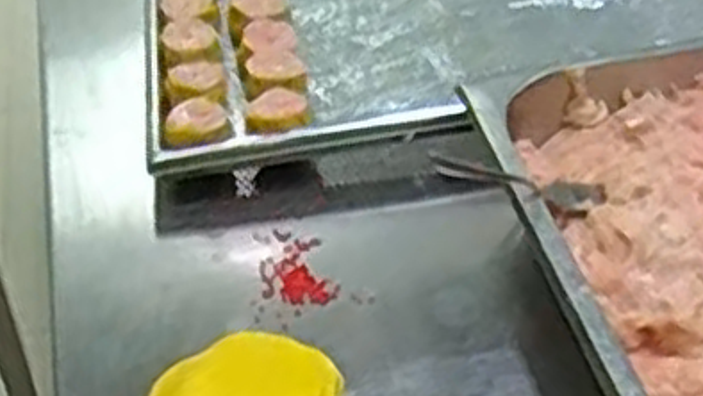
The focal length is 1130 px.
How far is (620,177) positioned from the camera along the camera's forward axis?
59.8 centimetres

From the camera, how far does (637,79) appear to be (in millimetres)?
657

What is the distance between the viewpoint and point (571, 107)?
655 millimetres

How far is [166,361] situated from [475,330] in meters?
0.158

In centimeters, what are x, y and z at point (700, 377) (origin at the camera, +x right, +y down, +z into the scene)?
(15.5, 8.0, 49.5)

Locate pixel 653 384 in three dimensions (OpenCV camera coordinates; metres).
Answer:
(0.135, 0.083, 0.499)

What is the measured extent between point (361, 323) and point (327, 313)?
0.79 inches

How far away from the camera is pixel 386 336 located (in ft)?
1.935

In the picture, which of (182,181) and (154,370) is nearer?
(154,370)

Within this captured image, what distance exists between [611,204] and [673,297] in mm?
72

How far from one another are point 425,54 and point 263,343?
0.273m

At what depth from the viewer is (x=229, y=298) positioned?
2.032 feet

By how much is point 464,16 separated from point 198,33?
19.2 centimetres

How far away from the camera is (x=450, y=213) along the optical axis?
67.2 centimetres

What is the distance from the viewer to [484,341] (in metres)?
0.582

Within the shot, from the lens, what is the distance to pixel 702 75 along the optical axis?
663 millimetres

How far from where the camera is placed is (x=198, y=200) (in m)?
0.693

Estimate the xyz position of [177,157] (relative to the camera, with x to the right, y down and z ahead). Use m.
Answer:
(-0.102, -0.024, 0.682)

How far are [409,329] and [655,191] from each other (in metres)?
0.147

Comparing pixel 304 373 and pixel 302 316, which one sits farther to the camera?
pixel 302 316

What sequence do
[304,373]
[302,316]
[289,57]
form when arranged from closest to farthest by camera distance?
[304,373] < [302,316] < [289,57]

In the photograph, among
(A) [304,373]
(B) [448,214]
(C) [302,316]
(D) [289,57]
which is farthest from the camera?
(D) [289,57]
